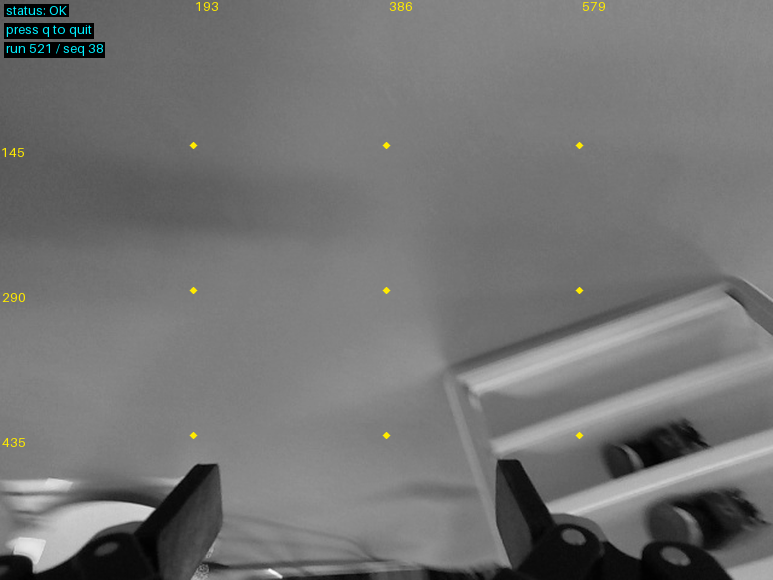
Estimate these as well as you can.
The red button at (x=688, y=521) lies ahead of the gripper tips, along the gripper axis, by 16.9 centimeters.
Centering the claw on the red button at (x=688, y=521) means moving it 23.0 centimeters right and 12.0 centimeters down.
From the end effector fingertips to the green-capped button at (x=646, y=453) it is 34.5 centimeters.
